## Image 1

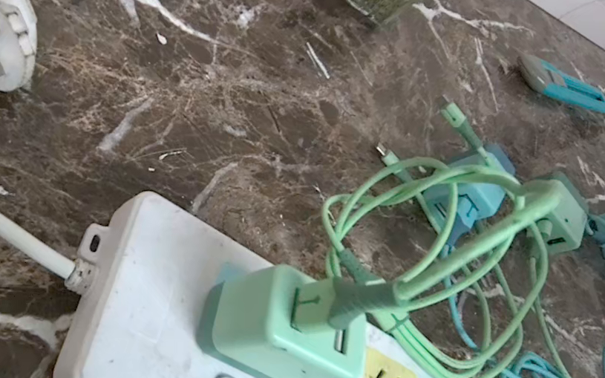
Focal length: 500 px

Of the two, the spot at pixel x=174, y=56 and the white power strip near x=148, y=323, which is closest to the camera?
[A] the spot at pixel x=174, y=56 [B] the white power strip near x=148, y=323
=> [B]
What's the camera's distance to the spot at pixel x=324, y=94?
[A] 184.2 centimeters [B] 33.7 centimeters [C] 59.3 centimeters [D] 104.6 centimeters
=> [B]
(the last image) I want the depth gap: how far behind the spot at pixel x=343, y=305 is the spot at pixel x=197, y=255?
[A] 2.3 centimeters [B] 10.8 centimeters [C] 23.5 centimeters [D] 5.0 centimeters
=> [D]
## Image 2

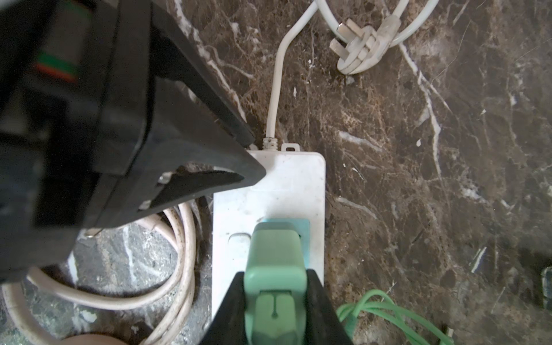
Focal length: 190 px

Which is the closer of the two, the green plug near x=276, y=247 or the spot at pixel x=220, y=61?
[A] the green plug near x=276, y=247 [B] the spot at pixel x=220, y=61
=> [A]
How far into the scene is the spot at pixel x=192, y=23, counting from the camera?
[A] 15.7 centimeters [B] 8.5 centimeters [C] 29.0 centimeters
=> [A]
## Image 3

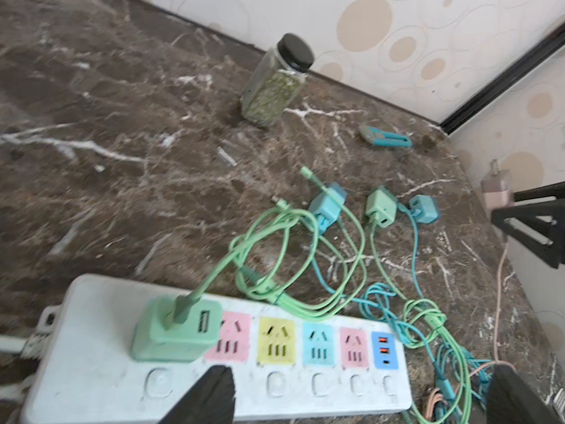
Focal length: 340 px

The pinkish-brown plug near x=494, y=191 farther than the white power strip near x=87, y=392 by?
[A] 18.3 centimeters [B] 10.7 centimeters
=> [B]
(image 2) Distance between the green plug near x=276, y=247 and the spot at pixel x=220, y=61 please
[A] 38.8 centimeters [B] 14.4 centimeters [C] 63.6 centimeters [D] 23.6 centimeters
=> [B]
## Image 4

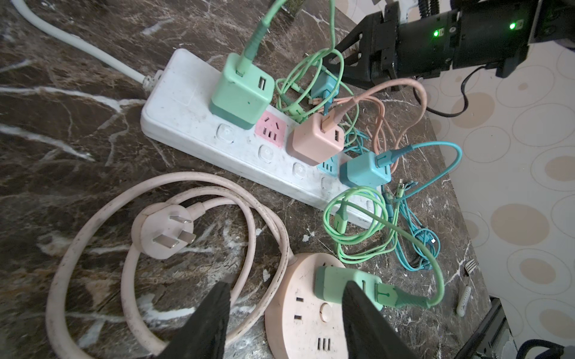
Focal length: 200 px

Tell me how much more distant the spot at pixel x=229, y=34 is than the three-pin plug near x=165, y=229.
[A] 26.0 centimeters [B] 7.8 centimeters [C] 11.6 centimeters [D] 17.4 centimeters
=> [C]
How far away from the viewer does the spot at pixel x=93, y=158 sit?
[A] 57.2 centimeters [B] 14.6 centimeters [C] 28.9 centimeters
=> [B]
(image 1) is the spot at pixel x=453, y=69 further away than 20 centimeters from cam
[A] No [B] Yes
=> [B]
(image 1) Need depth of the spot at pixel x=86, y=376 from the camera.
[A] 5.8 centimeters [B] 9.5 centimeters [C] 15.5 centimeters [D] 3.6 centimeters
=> [C]
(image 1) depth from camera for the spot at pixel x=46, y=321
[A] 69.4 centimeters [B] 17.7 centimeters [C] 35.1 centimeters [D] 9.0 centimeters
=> [B]
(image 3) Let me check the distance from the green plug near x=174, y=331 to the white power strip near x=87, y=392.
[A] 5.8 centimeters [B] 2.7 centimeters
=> [A]
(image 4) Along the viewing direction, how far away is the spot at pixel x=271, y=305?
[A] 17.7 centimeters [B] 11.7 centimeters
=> [A]
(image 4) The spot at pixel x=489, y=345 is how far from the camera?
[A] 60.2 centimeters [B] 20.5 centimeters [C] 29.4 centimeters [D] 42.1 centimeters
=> [D]
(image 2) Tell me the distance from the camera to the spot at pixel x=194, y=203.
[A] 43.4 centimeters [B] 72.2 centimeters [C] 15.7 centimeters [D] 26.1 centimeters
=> [C]
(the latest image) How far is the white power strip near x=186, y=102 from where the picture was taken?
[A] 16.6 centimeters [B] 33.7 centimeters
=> [A]
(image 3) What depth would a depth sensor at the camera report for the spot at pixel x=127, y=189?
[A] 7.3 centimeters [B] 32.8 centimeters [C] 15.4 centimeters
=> [B]
